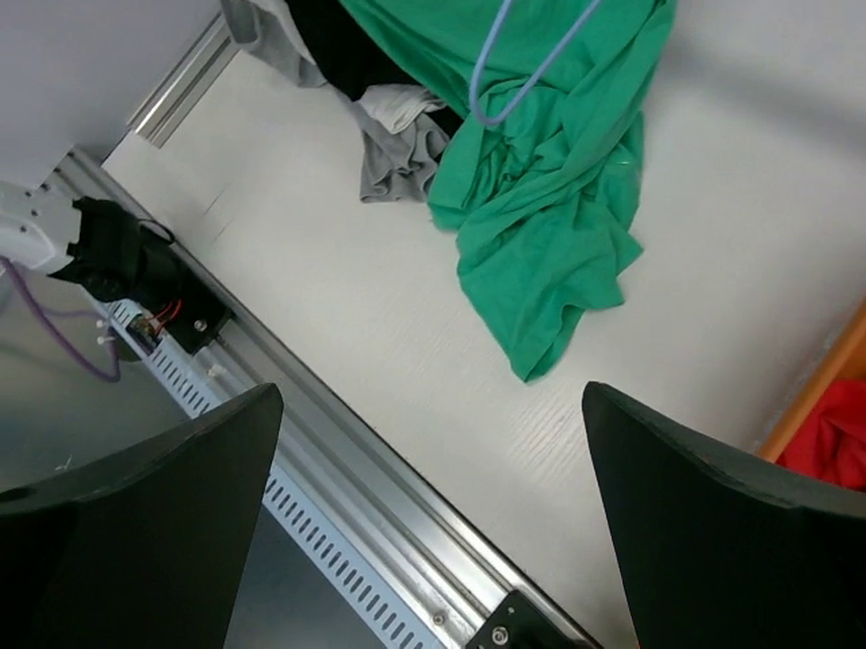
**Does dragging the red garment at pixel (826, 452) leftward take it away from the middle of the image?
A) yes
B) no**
B

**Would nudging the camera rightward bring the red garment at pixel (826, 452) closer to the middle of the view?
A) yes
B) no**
A

